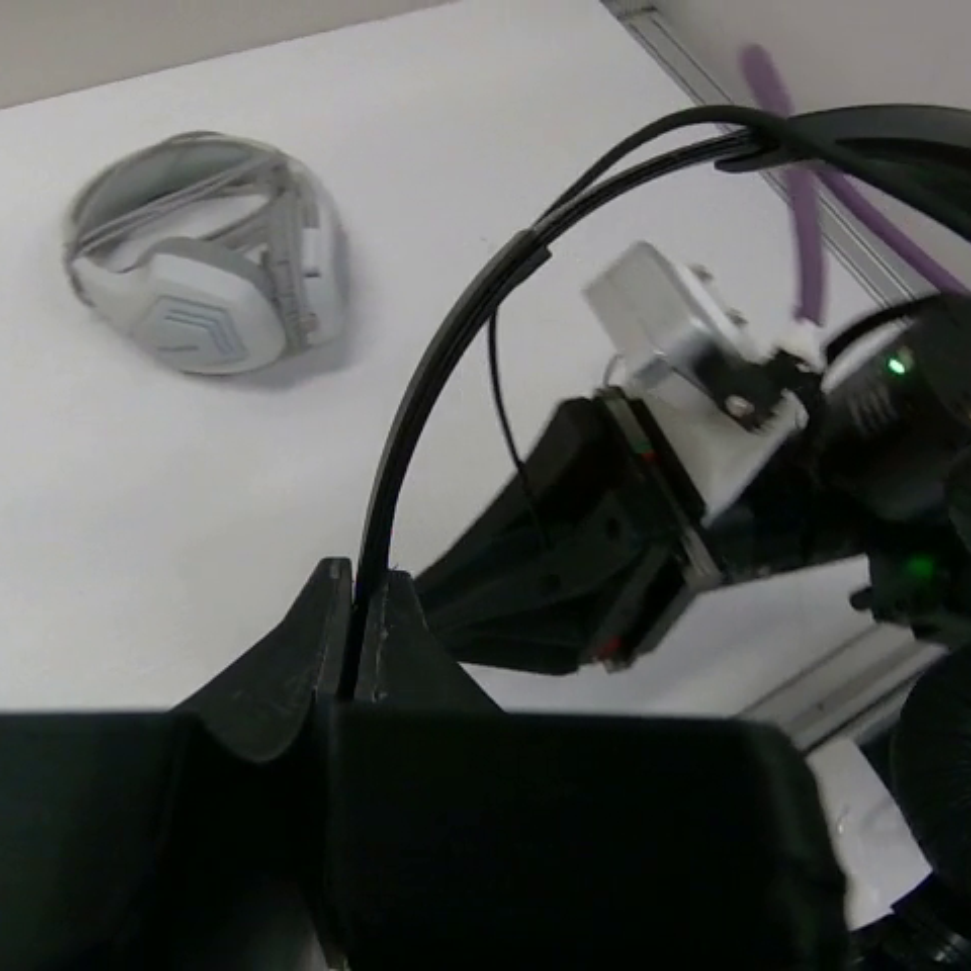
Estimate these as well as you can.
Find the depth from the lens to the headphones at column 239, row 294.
around 0.497 m
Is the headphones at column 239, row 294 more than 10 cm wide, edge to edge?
yes
